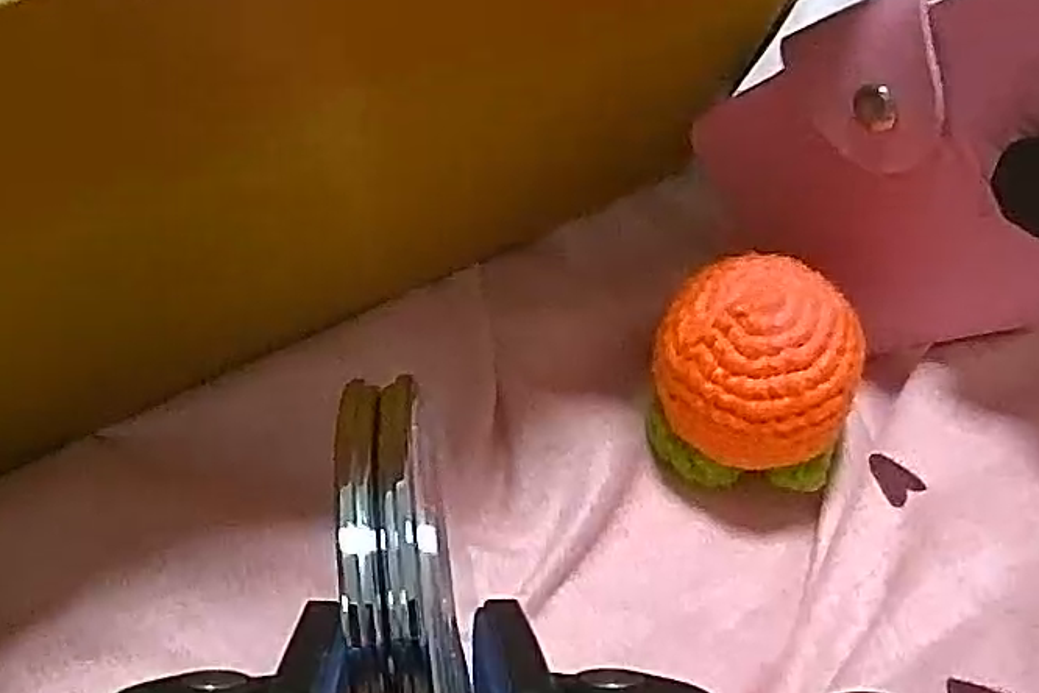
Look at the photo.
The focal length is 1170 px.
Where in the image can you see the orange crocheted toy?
(755, 373)
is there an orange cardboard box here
Yes
